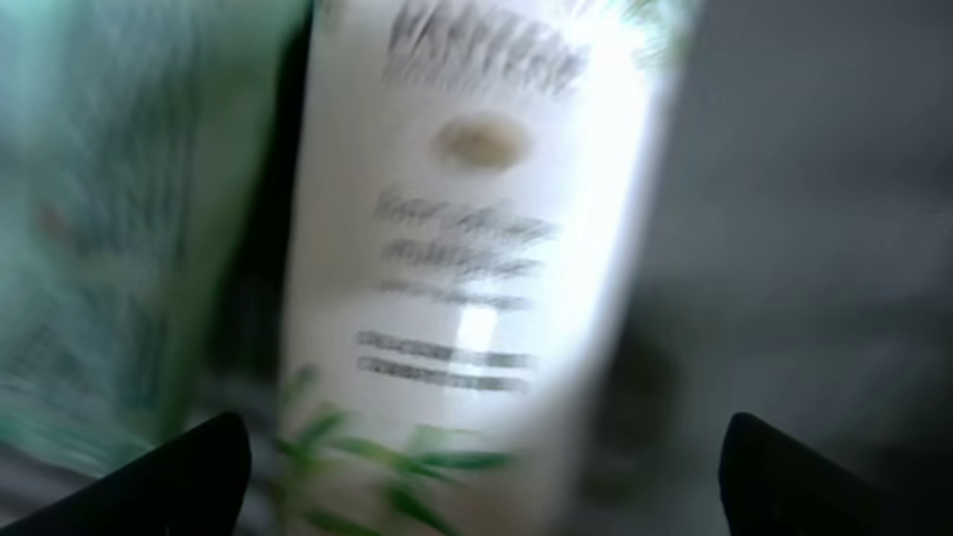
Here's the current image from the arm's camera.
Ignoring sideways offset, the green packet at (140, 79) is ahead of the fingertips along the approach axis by 2 cm.
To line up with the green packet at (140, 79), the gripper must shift left.
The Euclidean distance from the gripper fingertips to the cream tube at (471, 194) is 5 cm.
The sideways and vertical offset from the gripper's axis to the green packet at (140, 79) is 6 cm left and 7 cm up.
